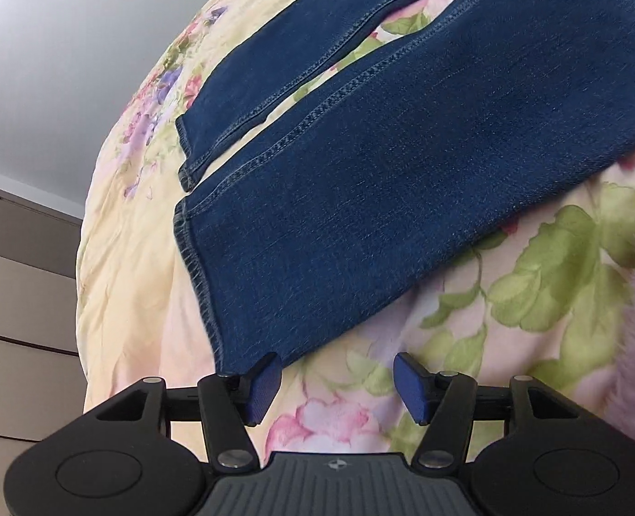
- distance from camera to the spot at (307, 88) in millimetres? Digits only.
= 242
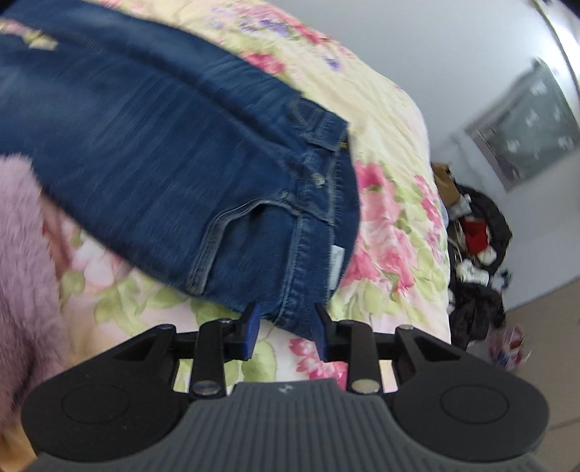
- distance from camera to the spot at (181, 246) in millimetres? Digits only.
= 197
